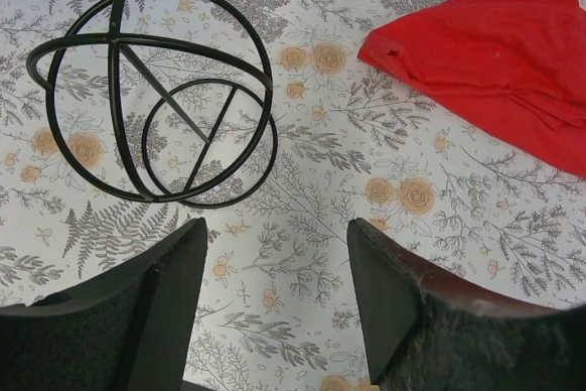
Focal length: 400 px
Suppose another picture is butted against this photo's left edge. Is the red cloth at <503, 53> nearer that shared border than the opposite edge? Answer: No.
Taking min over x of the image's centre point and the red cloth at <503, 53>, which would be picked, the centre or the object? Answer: The centre.
